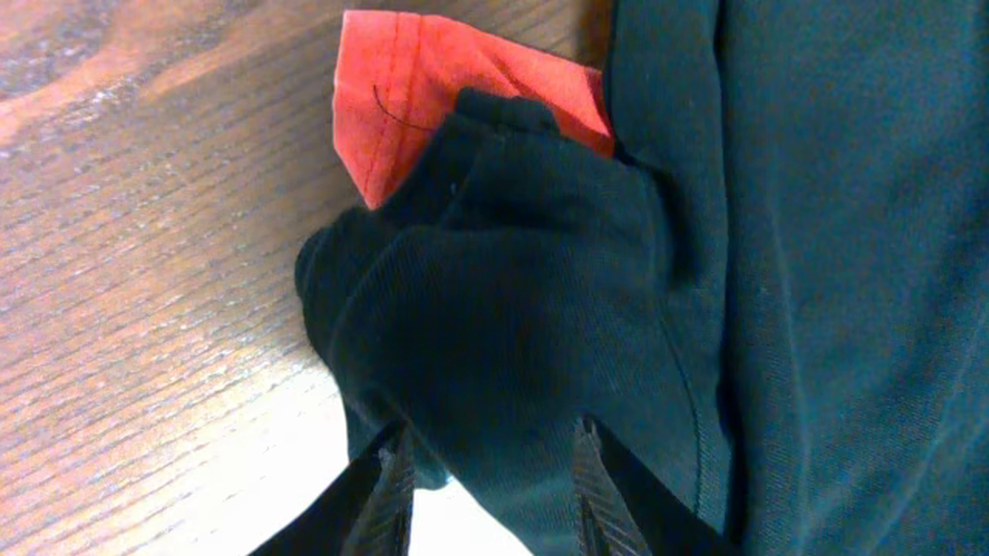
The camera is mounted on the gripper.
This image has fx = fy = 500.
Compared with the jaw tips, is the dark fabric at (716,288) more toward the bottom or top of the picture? top
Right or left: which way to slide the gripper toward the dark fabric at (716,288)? right
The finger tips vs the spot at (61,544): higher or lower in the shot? higher
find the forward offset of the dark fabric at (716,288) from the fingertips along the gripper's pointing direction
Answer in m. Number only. 0.048
